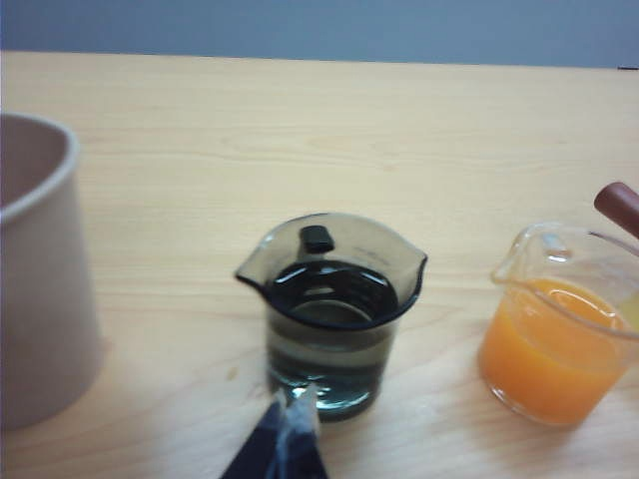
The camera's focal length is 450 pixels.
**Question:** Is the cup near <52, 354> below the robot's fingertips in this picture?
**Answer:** no

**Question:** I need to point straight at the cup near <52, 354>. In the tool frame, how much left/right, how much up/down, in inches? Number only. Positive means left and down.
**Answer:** [3.3, 1.1]

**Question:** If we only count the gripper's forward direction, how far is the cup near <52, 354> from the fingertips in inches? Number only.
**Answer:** 1.9

